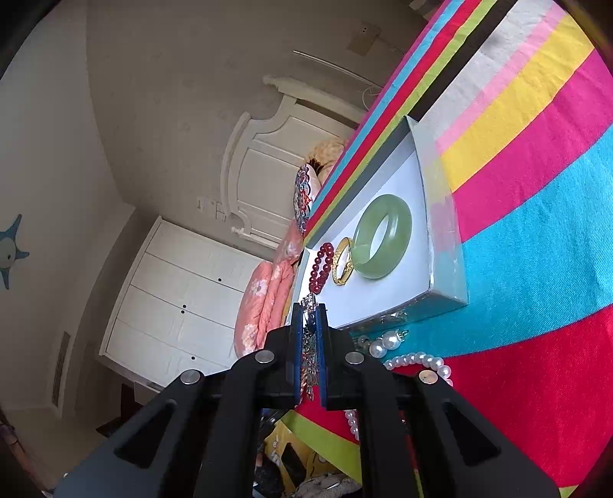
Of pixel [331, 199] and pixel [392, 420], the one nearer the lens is pixel [392, 420].
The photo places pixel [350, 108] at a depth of 1000mm.
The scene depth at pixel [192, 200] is 2022mm.
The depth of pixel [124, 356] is 1671mm.
